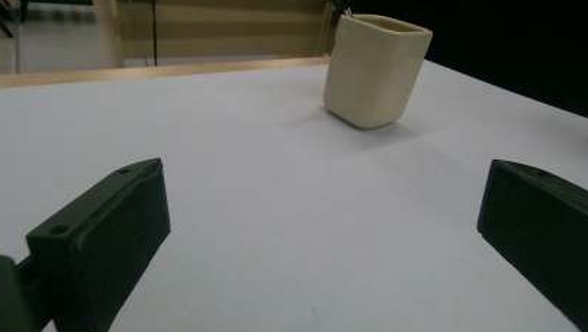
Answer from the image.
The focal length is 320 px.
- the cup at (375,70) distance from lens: 32 cm
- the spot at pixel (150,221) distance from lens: 8 cm
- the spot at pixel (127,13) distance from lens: 135 cm
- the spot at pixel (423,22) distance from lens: 132 cm
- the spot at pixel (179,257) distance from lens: 19 cm
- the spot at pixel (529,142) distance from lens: 41 cm
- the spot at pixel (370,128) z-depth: 36 cm
